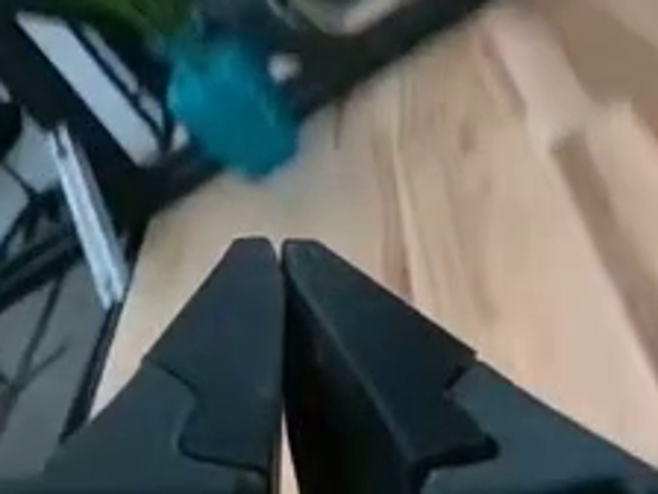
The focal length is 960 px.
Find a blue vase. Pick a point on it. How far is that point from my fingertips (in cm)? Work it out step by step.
Where the fingertips would meet: at (295, 279), depth ~ 10.9 cm
Blue vase: at (227, 101), depth ~ 69.1 cm
Forward = object depth - fingertip depth = 69.1 - 10.9 = 58.2 cm
Right of the fingertips ~ 0.7 cm
Down from the fingertips ~ -3.0 cm
Straight-line distance = sqrt(forward**2 + right**2 + down**2) = sqrt(58.2**2 + 0.7**2 + (-3.0)**2) = 58.3 cm
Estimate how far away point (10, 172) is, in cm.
396.4
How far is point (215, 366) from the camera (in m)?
0.072
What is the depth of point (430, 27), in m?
0.713
